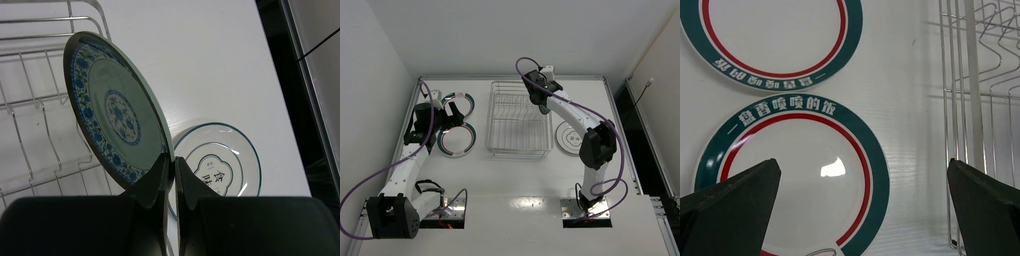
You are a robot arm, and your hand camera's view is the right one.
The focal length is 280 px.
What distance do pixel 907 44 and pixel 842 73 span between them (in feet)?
0.332

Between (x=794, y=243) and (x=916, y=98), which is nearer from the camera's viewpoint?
(x=794, y=243)

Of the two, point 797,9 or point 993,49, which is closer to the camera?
point 797,9

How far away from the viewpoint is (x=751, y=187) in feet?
0.390

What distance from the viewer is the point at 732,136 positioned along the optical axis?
0.301 metres

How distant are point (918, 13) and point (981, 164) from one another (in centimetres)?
23.1

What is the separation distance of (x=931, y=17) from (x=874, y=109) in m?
0.162

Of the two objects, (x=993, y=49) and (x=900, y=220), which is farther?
(x=993, y=49)

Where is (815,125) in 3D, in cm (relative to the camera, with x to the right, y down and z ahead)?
(-3.9, -0.3, 32.7)

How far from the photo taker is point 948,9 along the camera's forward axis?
0.394m

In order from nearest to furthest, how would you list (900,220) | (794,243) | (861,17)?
1. (794,243)
2. (900,220)
3. (861,17)

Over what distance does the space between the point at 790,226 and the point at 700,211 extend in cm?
23.4

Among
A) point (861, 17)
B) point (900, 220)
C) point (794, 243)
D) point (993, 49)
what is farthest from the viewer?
point (993, 49)

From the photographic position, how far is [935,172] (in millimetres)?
353

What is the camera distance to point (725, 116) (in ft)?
1.019

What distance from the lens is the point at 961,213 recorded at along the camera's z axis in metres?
0.122

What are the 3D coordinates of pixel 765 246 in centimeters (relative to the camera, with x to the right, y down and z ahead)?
(-8.6, 12.1, 29.6)

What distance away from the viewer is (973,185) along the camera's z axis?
107mm

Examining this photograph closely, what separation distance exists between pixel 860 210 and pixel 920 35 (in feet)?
0.799

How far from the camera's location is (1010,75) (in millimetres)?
407

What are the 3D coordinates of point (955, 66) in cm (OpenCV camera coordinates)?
(14.9, -8.6, 38.9)

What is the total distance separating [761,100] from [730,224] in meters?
0.225

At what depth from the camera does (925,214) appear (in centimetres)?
34.1
